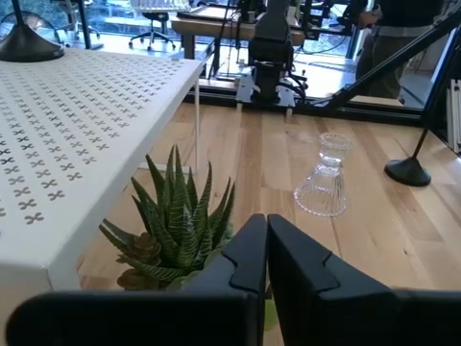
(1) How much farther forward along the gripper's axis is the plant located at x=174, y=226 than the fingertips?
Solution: Still 0.094 m.
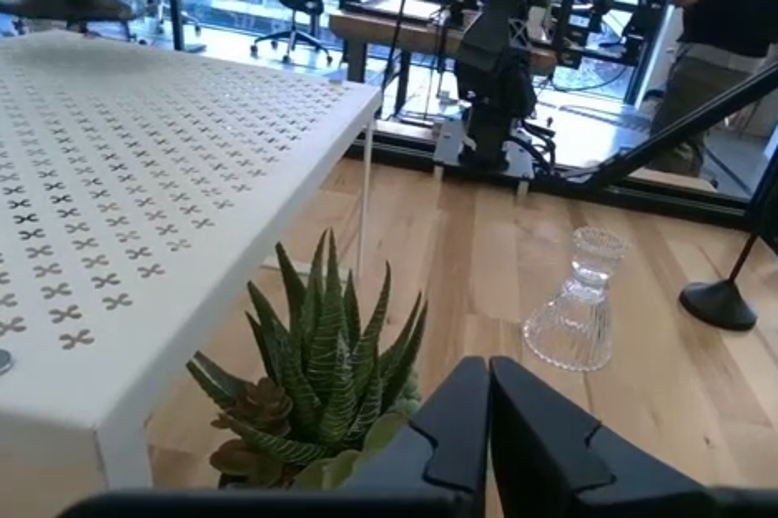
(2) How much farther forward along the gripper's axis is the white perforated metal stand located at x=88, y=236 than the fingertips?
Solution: Still 0.072 m.
